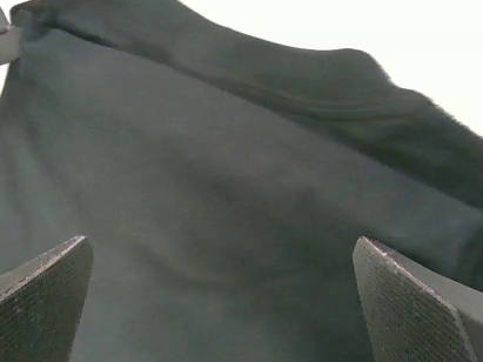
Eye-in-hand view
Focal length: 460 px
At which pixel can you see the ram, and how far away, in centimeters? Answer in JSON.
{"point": null, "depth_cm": null}
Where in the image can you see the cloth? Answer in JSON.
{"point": [237, 241]}
